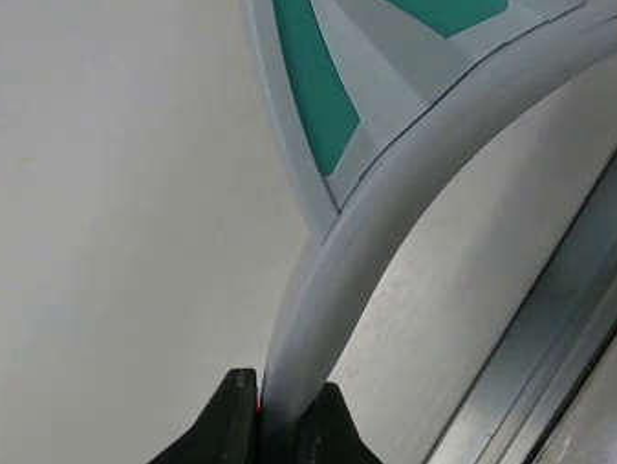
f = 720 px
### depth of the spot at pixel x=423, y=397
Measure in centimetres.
Looking through the camera, the spot at pixel x=423, y=397 is about 34 centimetres away.

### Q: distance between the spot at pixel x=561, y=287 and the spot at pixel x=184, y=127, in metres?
The estimated distance from the spot at pixel x=184, y=127 to the spot at pixel x=561, y=287 is 0.20 metres.

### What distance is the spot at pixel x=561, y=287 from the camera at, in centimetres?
The estimated depth of the spot at pixel x=561, y=287 from the camera is 32 centimetres.

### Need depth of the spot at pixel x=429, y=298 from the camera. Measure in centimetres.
The spot at pixel x=429, y=298 appears at a camera distance of 33 centimetres.

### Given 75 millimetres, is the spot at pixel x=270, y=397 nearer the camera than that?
no

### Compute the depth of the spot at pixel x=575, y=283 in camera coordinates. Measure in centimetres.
From where the picture was taken, the spot at pixel x=575, y=283 is about 32 centimetres away.

